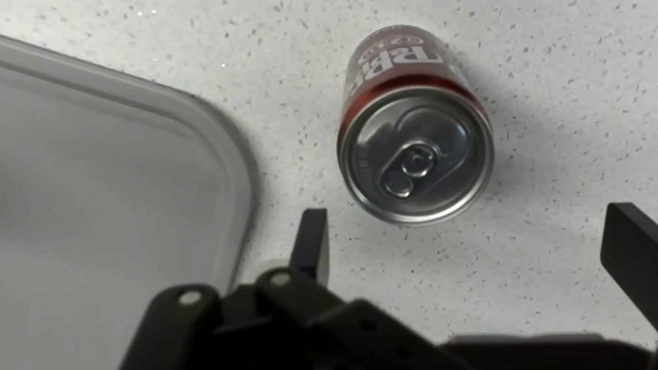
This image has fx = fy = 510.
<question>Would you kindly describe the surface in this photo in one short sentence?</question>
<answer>It is a pale, off-white surface with small dark speckles.</answer>
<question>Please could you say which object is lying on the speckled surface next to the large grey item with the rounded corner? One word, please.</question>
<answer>Can</answer>
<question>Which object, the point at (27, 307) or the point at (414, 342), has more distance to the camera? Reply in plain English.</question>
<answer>Comparing how far the point at (27, 307) and the point at (414, 342) are from the camera, the farther is the point at (27, 307).</answer>
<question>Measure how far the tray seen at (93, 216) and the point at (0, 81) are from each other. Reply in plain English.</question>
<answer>The distance of the tray seen at (93, 216) from the point at (0, 81) is about 8.7 cm.</answer>
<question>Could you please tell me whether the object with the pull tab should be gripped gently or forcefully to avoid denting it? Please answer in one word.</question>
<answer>Gently</answer>
